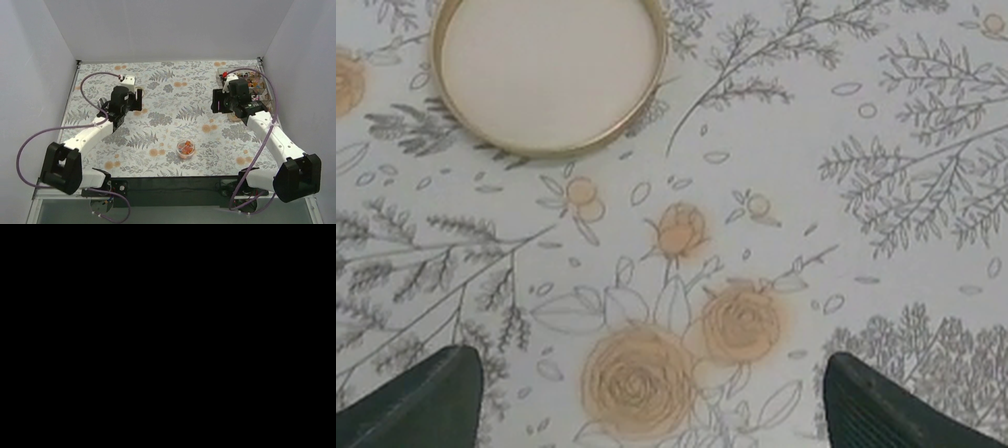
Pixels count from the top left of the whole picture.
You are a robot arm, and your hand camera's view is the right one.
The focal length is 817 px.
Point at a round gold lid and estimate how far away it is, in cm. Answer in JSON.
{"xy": [550, 44], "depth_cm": 30.5}
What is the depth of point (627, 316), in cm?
28.4
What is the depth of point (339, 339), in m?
0.282
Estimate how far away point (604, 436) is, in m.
0.276
